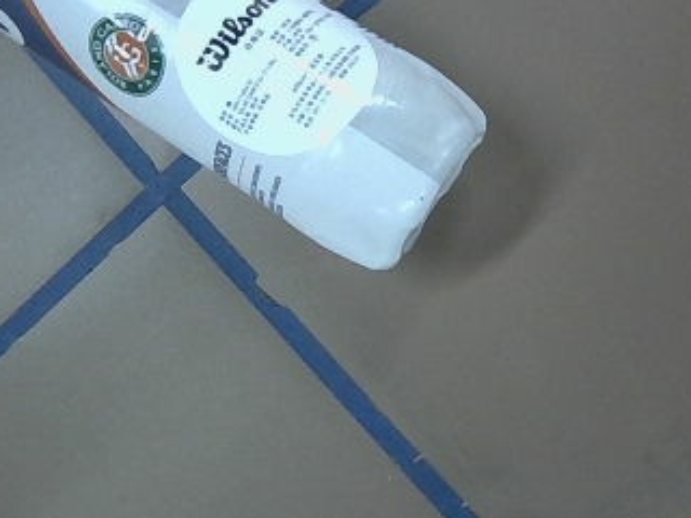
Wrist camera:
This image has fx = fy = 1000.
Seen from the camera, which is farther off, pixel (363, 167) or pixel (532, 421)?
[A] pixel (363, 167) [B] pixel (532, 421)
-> [B] pixel (532, 421)
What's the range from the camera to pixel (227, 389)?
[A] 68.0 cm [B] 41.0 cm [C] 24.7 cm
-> [B] 41.0 cm
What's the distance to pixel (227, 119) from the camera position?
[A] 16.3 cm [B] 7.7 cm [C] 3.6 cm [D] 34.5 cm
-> [D] 34.5 cm
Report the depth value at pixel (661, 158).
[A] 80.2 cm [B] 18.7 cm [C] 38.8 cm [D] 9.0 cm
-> [C] 38.8 cm
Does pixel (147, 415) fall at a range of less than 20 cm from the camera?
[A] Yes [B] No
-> [B] No
